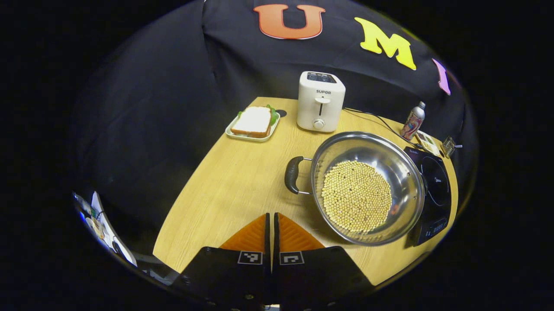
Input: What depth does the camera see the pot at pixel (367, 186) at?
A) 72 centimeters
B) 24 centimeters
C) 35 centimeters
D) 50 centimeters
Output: B
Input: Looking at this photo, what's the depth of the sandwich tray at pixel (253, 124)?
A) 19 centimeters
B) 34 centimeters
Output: B
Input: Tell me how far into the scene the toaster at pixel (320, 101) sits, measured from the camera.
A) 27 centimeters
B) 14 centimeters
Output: A
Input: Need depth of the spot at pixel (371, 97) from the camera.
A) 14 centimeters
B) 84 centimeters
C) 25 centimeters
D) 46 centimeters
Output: D
